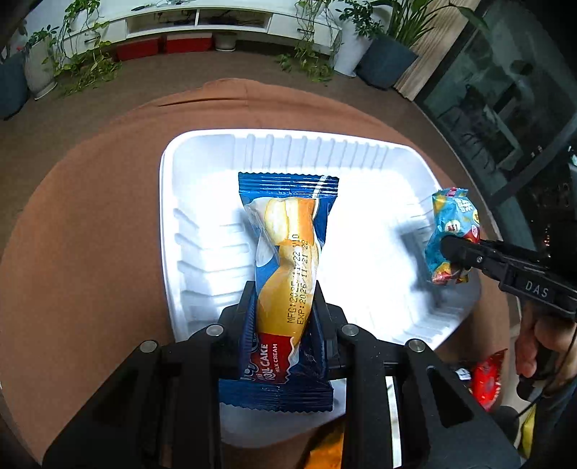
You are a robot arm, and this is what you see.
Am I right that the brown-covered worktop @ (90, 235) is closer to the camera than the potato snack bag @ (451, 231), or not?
Yep.

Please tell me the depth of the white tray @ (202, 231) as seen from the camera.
The estimated depth of the white tray @ (202, 231) from the camera is 14.8cm.

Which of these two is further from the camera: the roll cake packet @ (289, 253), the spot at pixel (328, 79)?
Of the roll cake packet @ (289, 253) and the spot at pixel (328, 79), the camera is farther from the spot at pixel (328, 79).

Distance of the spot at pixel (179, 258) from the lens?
In camera coordinates, the spot at pixel (179, 258) has a depth of 11.6cm.

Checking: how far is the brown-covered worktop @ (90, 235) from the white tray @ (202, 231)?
The direct distance between the brown-covered worktop @ (90, 235) and the white tray @ (202, 231) works out to 9.5cm.

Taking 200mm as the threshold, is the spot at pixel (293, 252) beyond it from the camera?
Nope.

